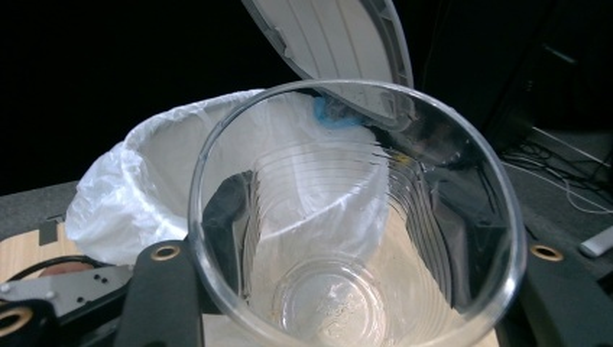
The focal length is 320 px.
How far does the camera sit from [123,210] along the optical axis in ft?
0.699

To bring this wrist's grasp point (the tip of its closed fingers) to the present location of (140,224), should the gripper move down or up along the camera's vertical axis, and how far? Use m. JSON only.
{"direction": "down", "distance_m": 0.027}

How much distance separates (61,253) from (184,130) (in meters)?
0.298

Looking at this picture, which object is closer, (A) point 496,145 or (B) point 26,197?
(B) point 26,197

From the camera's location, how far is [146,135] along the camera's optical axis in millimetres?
274

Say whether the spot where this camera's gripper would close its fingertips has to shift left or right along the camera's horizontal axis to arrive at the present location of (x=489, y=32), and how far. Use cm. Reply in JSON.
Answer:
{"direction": "right", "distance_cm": 77.3}

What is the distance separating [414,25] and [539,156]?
4.132 ft

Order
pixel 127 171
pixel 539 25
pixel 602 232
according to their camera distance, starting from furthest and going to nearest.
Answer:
pixel 602 232
pixel 539 25
pixel 127 171

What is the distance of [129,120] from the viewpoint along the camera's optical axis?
1.076 metres

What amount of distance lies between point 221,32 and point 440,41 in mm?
993

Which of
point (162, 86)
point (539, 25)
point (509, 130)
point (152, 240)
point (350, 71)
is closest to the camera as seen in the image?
point (152, 240)

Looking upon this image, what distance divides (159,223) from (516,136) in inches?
86.46

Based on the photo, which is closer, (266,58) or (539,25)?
(266,58)

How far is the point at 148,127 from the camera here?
279 mm

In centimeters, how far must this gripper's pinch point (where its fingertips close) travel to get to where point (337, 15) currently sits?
15.7

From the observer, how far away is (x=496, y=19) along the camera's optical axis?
129.4 cm

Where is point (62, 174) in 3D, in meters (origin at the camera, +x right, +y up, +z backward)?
(-0.868, -0.004, -1.112)

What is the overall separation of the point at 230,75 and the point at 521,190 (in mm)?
1600

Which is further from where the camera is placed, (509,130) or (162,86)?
(509,130)

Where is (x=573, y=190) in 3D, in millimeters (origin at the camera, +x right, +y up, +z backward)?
(1484, -94, -1731)

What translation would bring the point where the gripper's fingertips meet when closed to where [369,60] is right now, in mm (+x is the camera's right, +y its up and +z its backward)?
(38, 90, -118)

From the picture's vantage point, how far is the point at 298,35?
28.8 centimetres

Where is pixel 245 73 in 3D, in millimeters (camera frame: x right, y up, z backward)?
(-222, 365, -1144)

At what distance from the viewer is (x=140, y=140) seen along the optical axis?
0.874 feet

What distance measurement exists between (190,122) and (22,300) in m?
0.193

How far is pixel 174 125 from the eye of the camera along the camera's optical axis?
11.83 inches

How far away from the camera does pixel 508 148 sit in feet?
6.379
